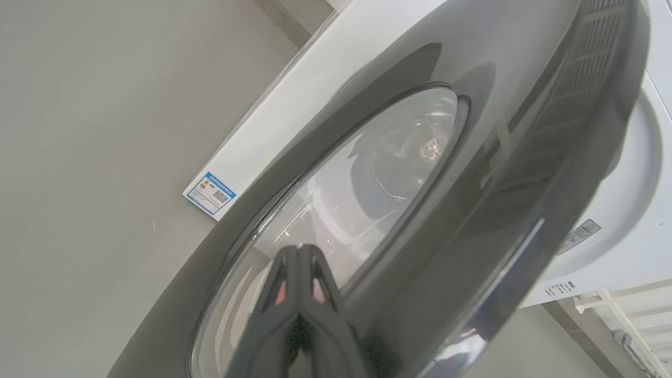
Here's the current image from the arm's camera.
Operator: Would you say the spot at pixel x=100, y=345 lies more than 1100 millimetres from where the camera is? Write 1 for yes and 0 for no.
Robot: 0
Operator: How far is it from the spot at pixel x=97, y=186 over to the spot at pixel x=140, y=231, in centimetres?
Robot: Roughly 13.1 centimetres in a straight line.
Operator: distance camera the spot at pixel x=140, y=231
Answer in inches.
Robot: That's 29.0 inches.
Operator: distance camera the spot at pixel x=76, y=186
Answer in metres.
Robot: Close to 0.697 metres.
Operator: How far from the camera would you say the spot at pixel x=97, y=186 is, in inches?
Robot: 28.6 inches, roughly.
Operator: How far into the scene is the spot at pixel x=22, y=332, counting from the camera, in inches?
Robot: About 20.1 inches.
